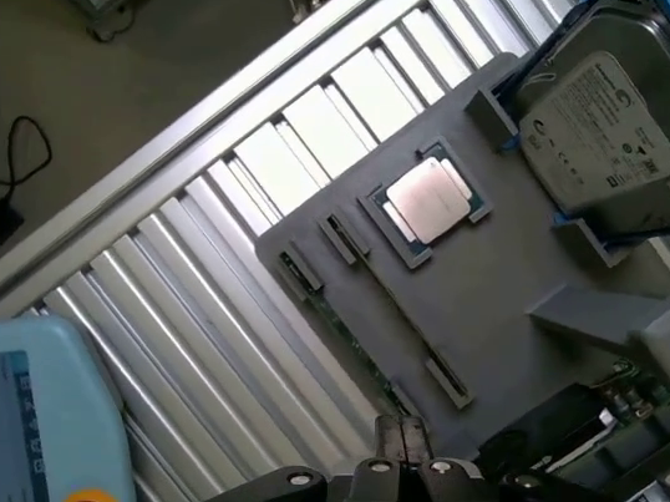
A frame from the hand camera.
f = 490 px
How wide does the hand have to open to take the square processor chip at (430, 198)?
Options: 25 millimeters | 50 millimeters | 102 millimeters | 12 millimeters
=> 50 millimeters
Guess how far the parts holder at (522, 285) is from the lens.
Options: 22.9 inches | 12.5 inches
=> 12.5 inches
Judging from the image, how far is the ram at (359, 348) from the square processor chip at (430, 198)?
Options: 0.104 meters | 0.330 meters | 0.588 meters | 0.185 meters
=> 0.104 meters
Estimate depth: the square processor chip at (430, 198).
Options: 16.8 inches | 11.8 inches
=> 11.8 inches
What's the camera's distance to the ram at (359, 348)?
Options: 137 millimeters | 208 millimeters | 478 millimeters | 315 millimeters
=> 315 millimeters
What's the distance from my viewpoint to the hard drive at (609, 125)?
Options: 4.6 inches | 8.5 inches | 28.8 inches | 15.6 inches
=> 8.5 inches
